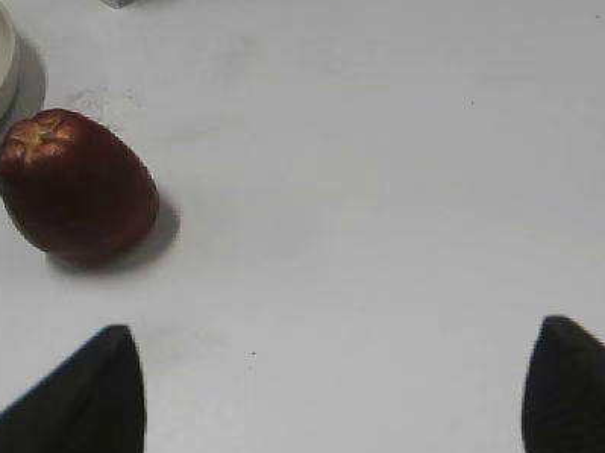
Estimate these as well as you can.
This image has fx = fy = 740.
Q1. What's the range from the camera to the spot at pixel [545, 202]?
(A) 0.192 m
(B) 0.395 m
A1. B

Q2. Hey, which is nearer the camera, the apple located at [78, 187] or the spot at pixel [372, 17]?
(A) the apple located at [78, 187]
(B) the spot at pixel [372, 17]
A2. A

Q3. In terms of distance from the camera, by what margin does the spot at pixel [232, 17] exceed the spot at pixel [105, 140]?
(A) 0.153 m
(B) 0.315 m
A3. A

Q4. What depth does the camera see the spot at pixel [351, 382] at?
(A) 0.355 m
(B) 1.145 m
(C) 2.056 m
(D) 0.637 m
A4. A

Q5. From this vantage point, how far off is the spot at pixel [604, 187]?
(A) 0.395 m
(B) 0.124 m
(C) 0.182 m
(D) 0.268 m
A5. A

